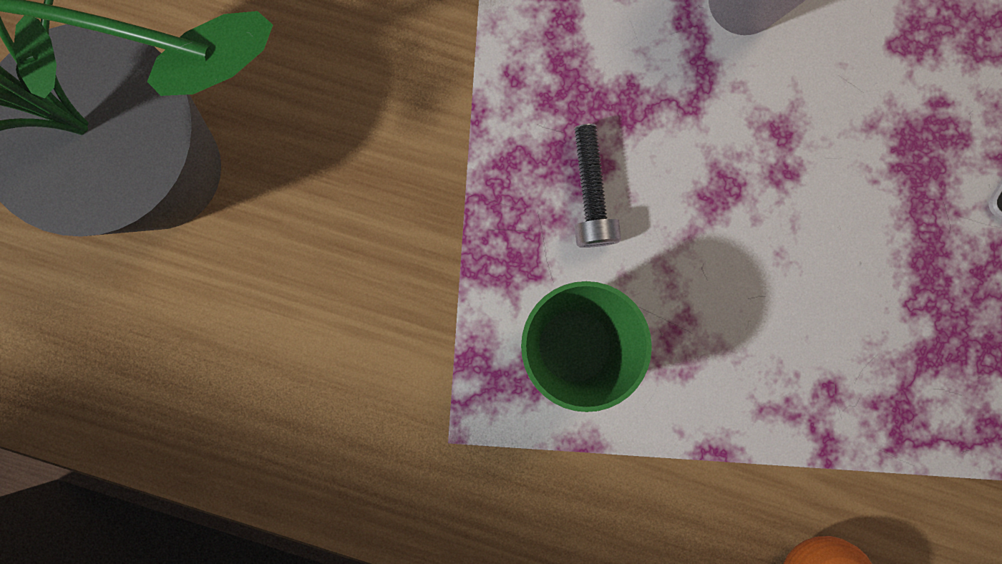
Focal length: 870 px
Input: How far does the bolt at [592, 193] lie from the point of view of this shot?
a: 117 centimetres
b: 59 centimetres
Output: b
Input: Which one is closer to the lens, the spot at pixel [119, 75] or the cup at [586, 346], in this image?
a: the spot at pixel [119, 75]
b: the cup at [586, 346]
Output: a
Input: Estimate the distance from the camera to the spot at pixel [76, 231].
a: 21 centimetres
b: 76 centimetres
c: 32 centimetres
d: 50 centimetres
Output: d
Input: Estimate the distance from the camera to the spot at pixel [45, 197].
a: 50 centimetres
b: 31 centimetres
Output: a
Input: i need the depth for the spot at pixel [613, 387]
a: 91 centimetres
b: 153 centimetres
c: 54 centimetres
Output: c
